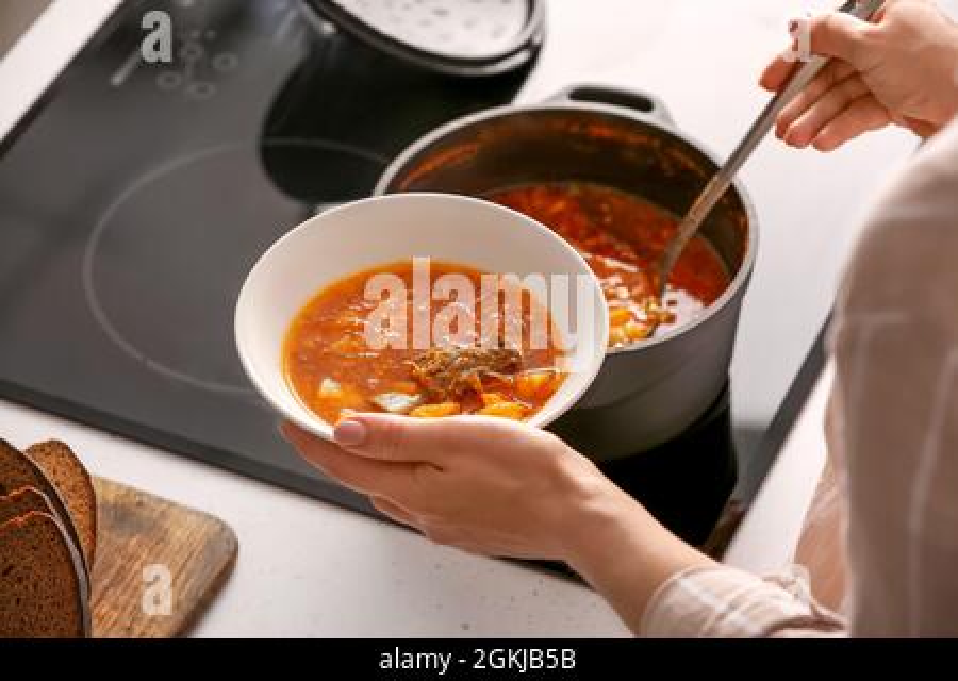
So how long's the meat chunk in soup at <463, 369>?
Answer: roughly 0.06 meters
Wider than 0.4 meters? I mean the metal cooking pot at <631, 167>.
Answer: no
Give me the width of the white ceramic bowl at <405, 241>, please.
Answer: roughly 0.19 meters
How much is the distance from the meat chunk in soup at <463, 369> to the white ceramic bowl at <405, 241>?
Answer: roughly 0.10 meters
